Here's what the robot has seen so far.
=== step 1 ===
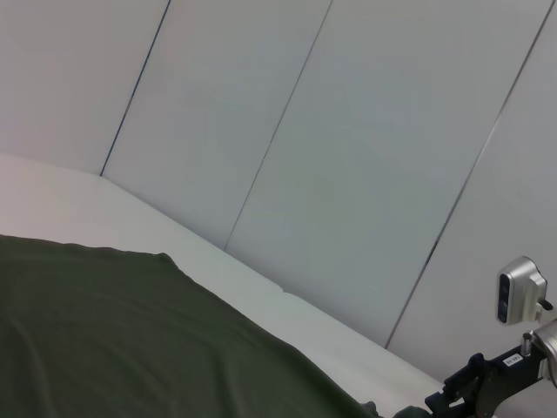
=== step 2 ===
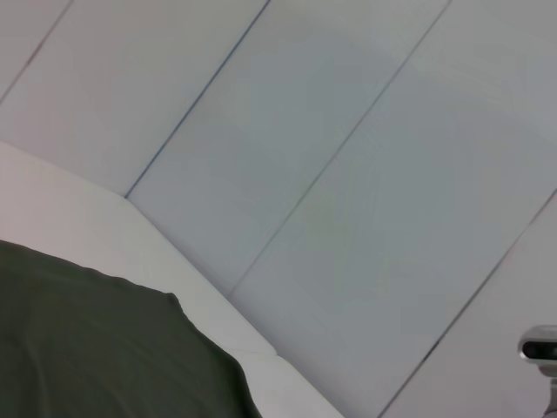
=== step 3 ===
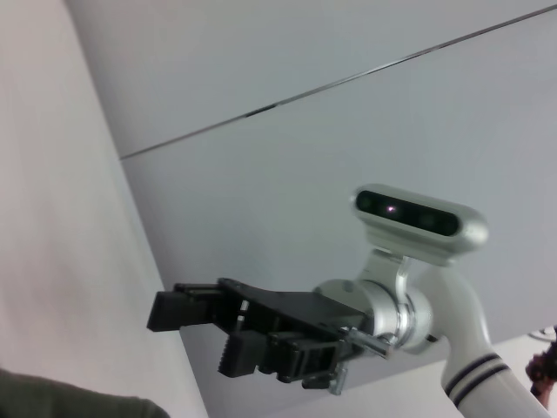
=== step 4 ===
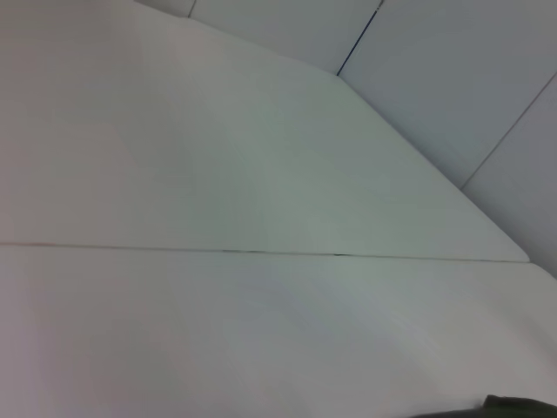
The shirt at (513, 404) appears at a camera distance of 441 millimetres.
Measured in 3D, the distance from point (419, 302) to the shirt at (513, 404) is 126 millimetres.
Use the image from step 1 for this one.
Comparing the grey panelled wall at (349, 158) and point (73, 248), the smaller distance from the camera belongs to point (73, 248).
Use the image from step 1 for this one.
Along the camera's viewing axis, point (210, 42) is 1177 millimetres out.
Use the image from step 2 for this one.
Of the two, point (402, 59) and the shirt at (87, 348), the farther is point (402, 59).
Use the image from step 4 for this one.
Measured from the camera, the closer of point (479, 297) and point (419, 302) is point (419, 302).
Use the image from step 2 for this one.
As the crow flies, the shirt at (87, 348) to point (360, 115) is 766 millimetres.
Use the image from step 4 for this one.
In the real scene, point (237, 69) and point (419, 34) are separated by 400 millimetres, point to point.
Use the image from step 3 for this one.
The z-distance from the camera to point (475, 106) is 640 millimetres.
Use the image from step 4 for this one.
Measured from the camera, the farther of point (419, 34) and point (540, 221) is point (419, 34).
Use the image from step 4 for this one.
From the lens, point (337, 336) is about 418 millimetres away.
